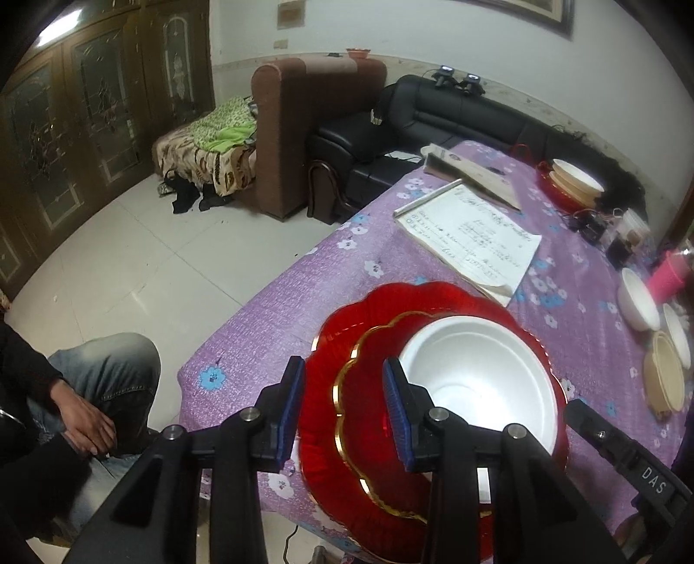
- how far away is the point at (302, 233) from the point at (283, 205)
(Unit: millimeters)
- approximately 192 mm
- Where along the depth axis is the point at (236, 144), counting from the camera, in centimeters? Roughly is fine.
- approximately 129 cm
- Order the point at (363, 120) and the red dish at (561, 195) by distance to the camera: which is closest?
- the red dish at (561, 195)
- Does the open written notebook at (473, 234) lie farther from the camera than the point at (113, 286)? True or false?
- false
